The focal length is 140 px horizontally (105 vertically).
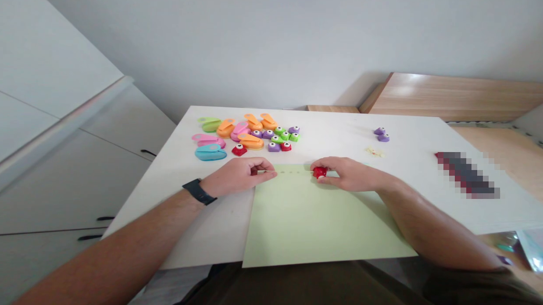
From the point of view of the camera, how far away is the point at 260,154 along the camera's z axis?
37.8cm

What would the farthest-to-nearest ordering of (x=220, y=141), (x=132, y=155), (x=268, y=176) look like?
(x=132, y=155) > (x=220, y=141) > (x=268, y=176)

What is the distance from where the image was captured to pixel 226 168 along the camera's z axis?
26.5 centimetres

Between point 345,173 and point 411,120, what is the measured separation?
521 mm

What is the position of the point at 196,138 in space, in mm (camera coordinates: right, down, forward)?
(-171, -45, 352)

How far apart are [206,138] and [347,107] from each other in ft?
3.43

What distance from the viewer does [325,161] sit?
27.5cm

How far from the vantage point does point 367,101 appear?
0.84 meters

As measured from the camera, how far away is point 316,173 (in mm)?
301

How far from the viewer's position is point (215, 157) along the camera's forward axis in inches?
13.73

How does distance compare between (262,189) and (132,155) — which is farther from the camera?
(132,155)

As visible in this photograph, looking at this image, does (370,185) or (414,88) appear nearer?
(370,185)

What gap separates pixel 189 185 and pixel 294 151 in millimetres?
251

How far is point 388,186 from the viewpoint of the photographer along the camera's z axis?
0.660ft

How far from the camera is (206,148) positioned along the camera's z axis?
1.082ft

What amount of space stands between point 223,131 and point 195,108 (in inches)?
7.87

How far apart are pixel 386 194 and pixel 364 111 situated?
3.209 ft

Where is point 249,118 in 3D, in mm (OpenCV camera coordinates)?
(-59, -127, 394)

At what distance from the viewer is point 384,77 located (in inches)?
29.99

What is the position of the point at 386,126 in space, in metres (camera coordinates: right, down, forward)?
(0.416, -0.123, 0.431)

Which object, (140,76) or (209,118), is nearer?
(209,118)

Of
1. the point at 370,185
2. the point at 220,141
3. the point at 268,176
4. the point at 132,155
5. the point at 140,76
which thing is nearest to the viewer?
the point at 370,185

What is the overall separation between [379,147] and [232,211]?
1.486ft
